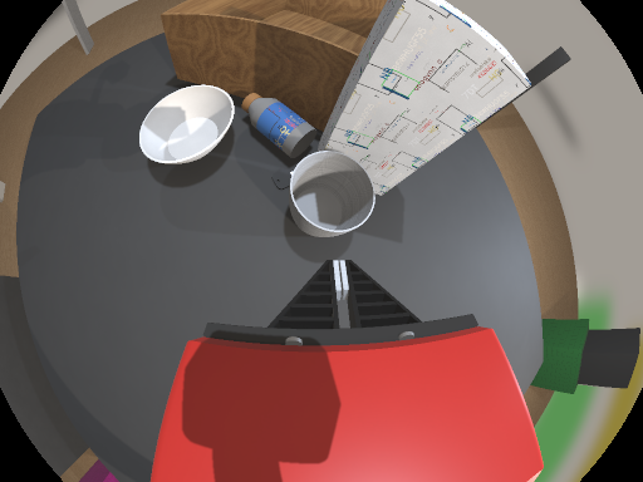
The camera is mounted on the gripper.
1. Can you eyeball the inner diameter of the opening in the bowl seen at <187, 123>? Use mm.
126
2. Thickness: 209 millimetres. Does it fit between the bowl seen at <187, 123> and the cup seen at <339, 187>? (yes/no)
no
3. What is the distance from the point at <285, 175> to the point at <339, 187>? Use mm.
71
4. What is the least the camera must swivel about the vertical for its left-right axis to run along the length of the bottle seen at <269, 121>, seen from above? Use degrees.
41
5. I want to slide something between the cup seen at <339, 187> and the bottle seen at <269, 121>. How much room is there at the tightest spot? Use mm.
36
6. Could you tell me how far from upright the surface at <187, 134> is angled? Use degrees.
90
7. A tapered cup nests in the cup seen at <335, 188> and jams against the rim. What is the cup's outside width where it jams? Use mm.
82
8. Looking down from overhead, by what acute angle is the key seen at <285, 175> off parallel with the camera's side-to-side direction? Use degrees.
32
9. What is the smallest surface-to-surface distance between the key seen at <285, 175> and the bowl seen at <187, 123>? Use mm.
80
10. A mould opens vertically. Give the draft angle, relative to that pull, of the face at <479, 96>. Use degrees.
0
